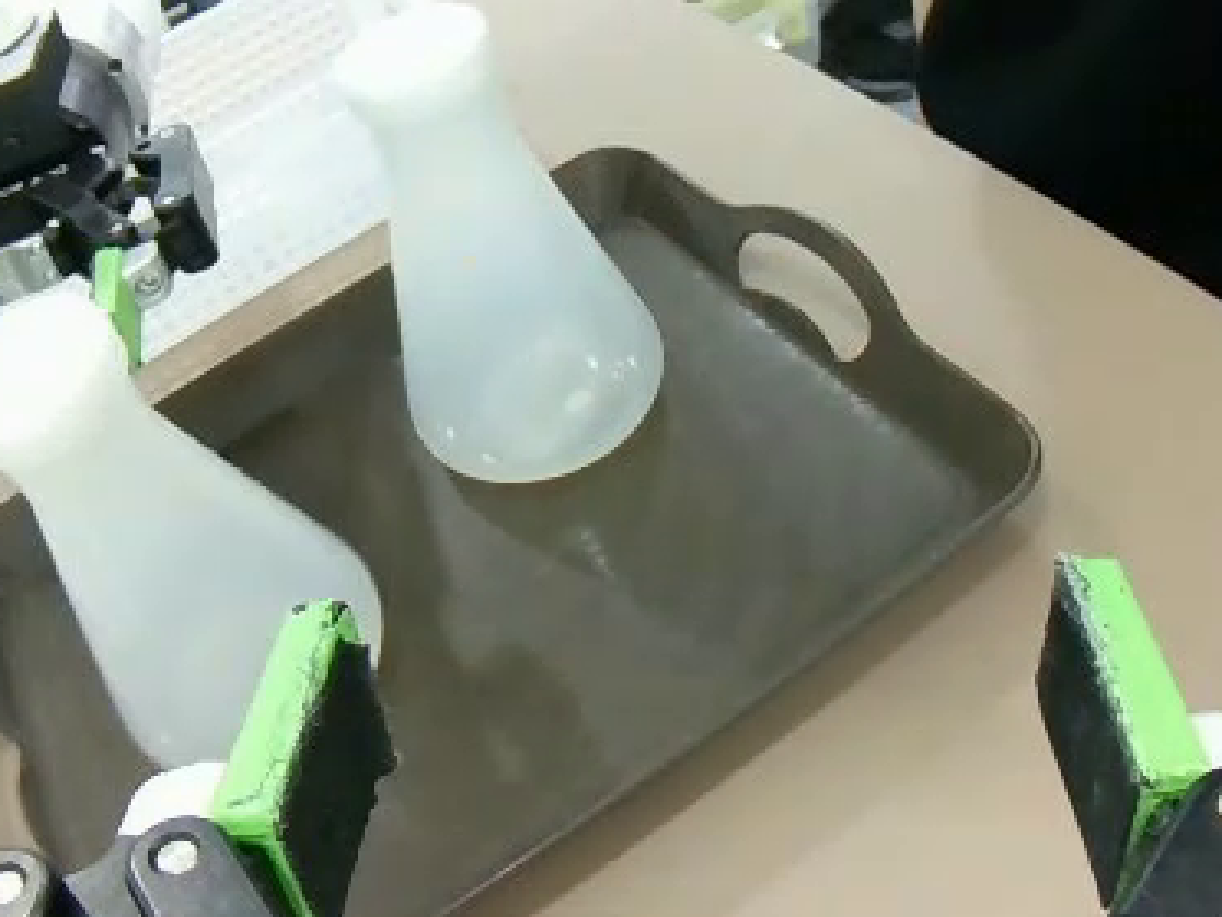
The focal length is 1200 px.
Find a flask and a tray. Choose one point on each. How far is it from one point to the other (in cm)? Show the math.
Flask: at (530, 340), depth ≈ 41.6 cm
Tray: at (596, 619), depth ≈ 41.3 cm
Gap in the image plane ≈ 10.1 cm
Depth gap = 41.6 − 41.3 = 0.3 cm
Distance = √(gap in the image plane² + depth gap²) = √(10.1² + 0.3²) = 10.1 cm
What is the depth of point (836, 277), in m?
0.509
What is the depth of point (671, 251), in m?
0.545
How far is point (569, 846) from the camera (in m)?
0.354
